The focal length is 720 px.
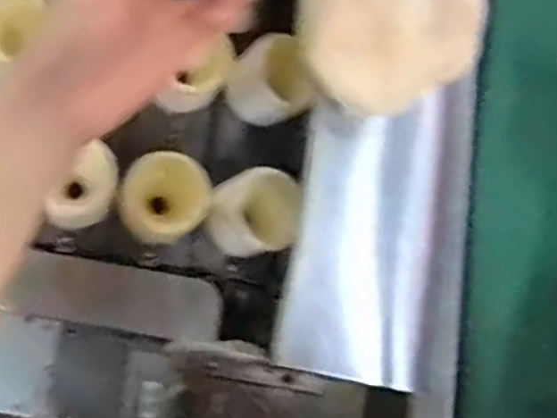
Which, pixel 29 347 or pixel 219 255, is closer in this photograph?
pixel 219 255

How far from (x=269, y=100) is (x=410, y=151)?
0.358ft

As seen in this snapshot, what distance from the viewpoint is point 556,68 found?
775 mm

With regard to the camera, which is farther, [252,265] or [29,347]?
[29,347]

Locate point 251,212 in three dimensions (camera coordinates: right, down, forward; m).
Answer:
(-0.022, 0.002, 0.532)

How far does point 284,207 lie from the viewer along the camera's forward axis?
0.53m

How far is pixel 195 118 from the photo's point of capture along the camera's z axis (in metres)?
0.59

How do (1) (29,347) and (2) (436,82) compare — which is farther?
(1) (29,347)

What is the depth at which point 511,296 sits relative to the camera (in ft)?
2.42

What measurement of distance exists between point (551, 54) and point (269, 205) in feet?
1.29

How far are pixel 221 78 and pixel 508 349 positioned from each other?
0.38 meters

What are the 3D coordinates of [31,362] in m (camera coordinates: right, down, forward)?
(-0.272, 0.170, 0.761)

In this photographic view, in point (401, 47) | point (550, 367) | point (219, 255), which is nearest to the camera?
point (401, 47)

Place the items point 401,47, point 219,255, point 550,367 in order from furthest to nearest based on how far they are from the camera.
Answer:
point 550,367, point 219,255, point 401,47

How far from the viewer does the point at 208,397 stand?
1.764 feet

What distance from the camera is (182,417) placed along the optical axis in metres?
0.53

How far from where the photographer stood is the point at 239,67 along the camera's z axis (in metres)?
0.55

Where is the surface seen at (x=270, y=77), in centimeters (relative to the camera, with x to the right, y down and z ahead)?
(-0.8, -9.9, 54.5)

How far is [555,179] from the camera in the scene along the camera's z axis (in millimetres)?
771

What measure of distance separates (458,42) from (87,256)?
0.32 m

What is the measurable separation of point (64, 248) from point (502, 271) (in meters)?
0.42

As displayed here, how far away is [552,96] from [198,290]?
1.442ft

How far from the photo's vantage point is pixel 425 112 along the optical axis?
1.763 ft
